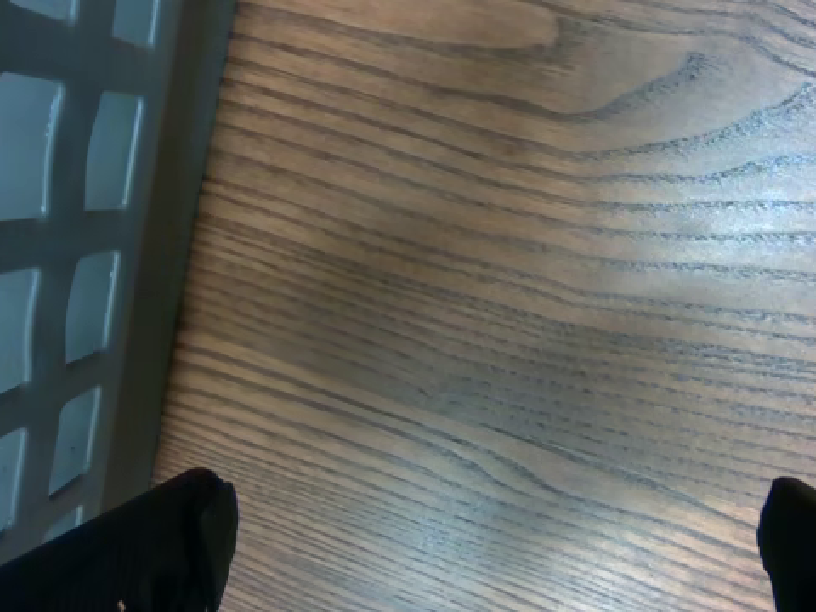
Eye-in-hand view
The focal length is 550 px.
Query: how far the grey basket at pixel column 82, row 77 from gripper fingers
Result: roughly 11.2 centimeters
